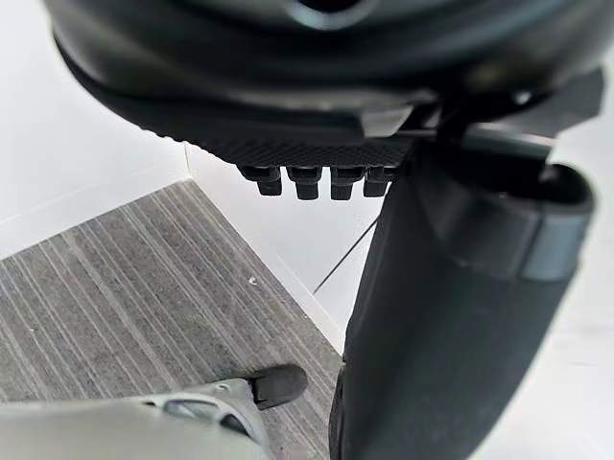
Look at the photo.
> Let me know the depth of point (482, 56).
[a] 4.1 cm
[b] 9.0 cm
[a]
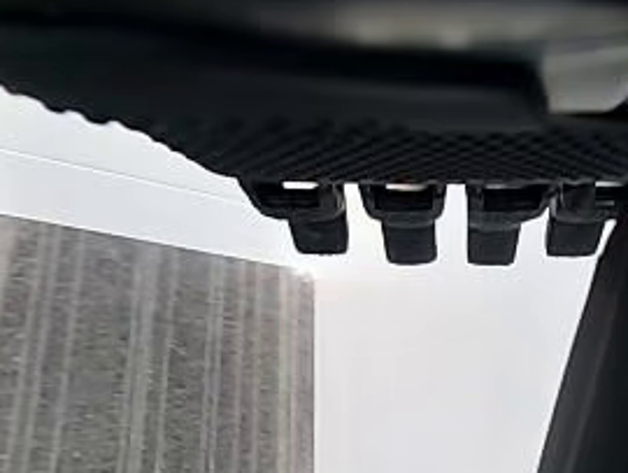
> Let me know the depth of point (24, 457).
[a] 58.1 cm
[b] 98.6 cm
[a]
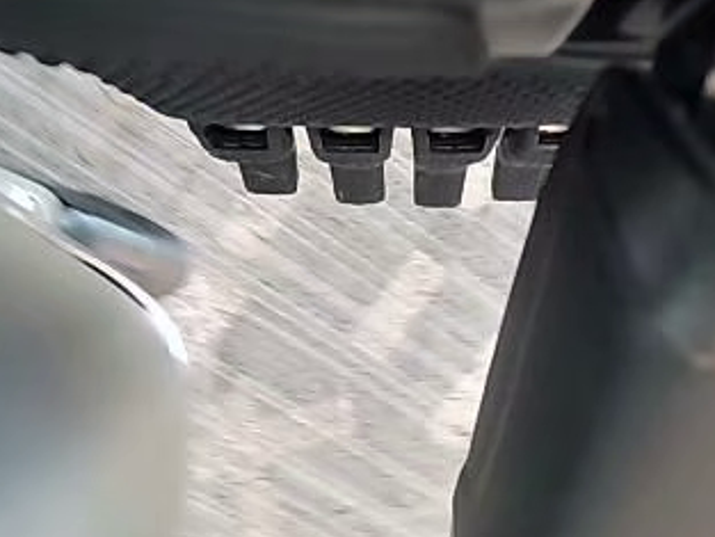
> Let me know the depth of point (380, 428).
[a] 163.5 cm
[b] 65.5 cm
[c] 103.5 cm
[b]
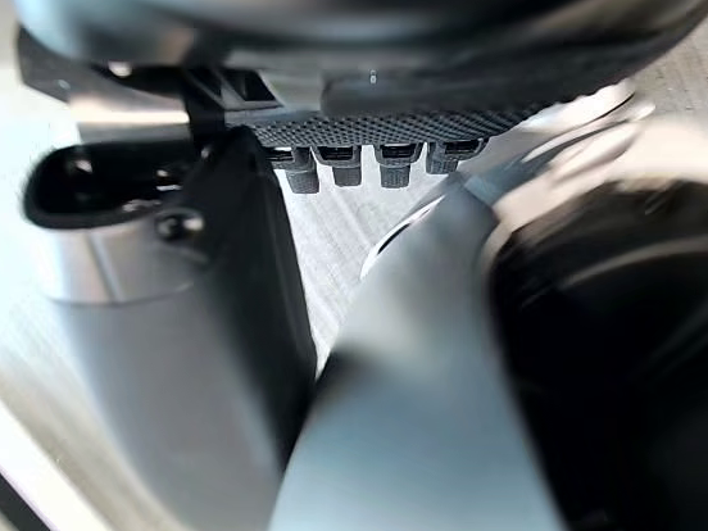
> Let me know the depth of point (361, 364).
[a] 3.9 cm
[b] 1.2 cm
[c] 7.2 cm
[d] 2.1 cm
[c]
